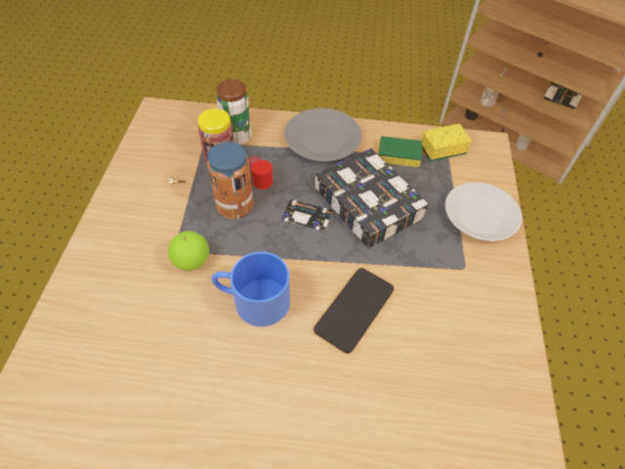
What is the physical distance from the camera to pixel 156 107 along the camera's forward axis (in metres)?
1.106

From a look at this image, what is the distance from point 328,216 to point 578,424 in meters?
1.155

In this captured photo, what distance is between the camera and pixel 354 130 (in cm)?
105.6

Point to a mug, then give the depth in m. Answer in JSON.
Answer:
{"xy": [258, 285], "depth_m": 0.831}

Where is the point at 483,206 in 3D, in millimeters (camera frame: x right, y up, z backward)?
(333, 54, -949)

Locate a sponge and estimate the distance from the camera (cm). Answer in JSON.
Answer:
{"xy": [400, 150], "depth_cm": 100.5}

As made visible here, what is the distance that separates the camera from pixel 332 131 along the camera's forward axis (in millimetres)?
1067

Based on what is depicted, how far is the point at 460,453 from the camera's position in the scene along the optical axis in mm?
682

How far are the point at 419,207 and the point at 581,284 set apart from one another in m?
1.237

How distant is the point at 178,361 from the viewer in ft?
2.468

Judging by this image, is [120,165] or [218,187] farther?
[120,165]

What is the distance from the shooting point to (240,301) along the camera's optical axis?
74.1cm

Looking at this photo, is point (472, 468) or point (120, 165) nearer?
point (472, 468)

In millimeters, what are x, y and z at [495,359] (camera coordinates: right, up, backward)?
(288, -196, -767)

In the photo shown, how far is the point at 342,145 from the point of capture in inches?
41.04

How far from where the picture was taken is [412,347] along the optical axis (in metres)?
0.776

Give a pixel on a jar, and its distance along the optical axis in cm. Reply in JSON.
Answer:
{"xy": [235, 107], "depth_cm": 95.6}

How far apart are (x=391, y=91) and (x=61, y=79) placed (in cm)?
165.9

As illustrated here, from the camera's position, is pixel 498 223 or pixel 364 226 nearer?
pixel 364 226

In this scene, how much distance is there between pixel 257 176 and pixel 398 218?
0.922 feet
